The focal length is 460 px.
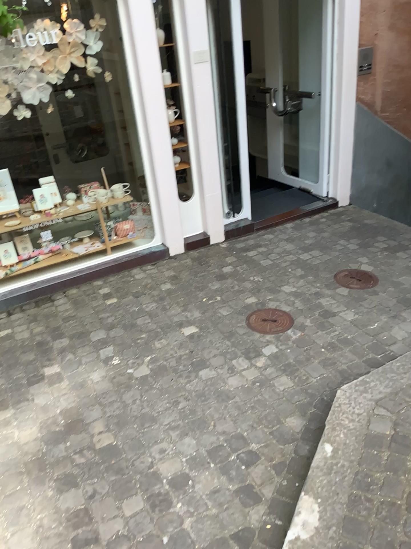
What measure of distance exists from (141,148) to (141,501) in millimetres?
2491

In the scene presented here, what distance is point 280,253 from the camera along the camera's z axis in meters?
3.84

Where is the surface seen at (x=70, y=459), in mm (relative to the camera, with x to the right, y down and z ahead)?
(-590, 837, 2004)

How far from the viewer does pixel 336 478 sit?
1707 millimetres

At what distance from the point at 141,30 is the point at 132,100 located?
1.52ft

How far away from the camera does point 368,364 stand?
2.43 m

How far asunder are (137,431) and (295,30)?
3958 millimetres

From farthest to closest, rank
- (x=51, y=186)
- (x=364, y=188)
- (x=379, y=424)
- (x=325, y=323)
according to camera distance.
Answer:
1. (x=364, y=188)
2. (x=51, y=186)
3. (x=325, y=323)
4. (x=379, y=424)

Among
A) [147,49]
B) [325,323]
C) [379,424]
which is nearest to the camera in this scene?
[379,424]

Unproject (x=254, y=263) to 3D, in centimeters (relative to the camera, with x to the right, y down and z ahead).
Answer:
(41, -4, 369)

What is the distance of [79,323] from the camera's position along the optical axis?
3.10 meters

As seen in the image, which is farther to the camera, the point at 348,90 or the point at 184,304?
the point at 348,90

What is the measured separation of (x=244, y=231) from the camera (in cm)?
423

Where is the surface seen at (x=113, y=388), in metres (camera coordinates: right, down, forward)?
(-0.49, 0.64, 2.43)

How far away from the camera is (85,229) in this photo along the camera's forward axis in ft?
14.0

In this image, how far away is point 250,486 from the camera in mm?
1819

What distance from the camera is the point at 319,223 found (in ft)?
14.3

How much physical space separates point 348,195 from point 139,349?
118 inches

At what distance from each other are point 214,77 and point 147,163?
35.1 inches

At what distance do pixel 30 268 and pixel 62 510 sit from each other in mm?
2315

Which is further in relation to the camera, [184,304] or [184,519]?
[184,304]

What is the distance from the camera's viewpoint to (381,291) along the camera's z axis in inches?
126

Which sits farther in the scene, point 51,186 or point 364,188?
point 364,188
